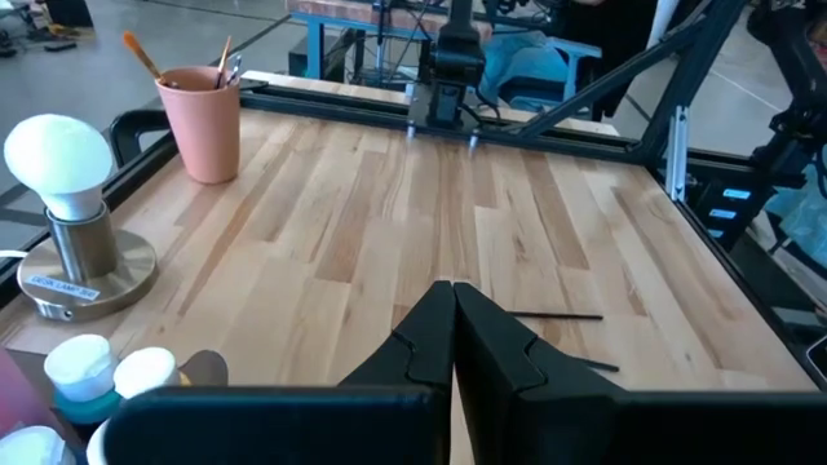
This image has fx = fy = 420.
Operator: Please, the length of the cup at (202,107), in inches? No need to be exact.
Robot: 5 inches
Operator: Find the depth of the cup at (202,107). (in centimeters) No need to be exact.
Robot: 45 centimeters
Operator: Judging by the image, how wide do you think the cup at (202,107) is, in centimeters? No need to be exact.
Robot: 8 centimeters
